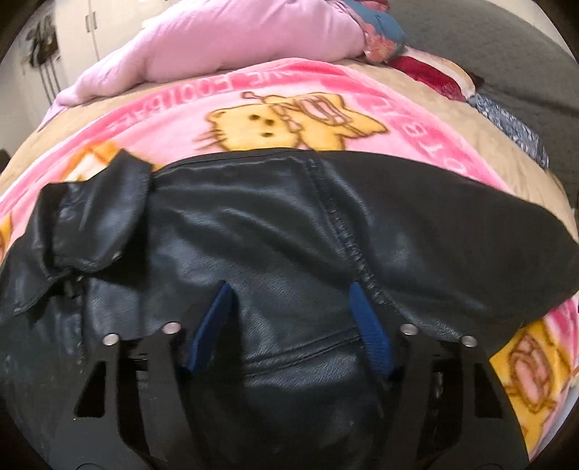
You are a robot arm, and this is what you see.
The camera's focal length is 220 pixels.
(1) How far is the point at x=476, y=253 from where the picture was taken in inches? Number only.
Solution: 4.3
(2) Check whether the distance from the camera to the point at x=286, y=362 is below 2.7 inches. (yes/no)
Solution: no
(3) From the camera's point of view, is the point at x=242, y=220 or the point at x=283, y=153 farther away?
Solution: point at x=283, y=153
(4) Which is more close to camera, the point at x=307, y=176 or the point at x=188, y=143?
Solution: point at x=307, y=176
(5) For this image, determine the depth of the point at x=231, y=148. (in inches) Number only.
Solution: 8.4
